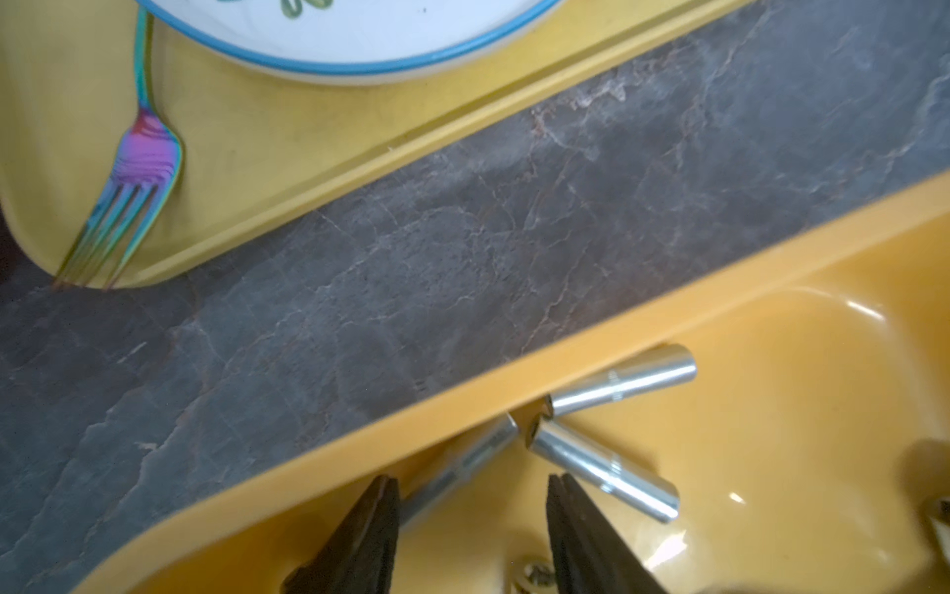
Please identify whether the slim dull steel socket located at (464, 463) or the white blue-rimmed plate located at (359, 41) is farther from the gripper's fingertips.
white blue-rimmed plate
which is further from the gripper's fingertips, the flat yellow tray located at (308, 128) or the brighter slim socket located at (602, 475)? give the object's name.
flat yellow tray
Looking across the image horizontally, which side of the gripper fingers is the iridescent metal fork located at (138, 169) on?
left
